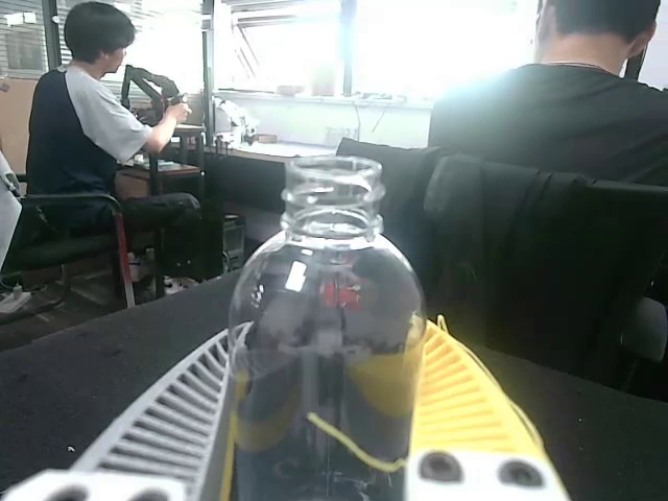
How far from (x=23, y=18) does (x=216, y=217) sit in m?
1.809

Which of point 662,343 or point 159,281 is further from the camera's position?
point 159,281

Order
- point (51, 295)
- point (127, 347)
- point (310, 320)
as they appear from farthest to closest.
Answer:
1. point (51, 295)
2. point (127, 347)
3. point (310, 320)

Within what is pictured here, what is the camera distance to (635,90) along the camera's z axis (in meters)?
0.611

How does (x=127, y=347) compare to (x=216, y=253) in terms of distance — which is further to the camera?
(x=216, y=253)

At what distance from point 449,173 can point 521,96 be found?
0.178 m

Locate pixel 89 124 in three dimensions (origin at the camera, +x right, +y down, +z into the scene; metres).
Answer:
(-0.697, -0.357, 1.419)

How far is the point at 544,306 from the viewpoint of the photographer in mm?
609

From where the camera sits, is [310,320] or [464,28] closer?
[310,320]

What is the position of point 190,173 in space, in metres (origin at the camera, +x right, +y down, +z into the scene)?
(-0.479, -0.255, 1.716)

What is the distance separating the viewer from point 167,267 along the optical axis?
70.54 inches

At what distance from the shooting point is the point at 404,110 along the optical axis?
6.563 ft

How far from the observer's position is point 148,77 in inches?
63.14

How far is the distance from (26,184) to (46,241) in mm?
211

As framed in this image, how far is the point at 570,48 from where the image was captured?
0.673 meters

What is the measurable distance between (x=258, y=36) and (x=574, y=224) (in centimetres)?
231.3

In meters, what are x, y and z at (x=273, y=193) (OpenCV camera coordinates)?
(-0.196, -0.204, 1.902)

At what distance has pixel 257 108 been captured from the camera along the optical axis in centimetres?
228.3

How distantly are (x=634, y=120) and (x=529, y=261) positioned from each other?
0.713ft

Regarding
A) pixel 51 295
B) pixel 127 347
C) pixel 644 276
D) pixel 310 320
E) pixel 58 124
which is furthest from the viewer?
pixel 51 295

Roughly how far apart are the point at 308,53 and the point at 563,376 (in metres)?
2.303

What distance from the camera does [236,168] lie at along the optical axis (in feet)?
6.343

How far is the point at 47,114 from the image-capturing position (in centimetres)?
141.9
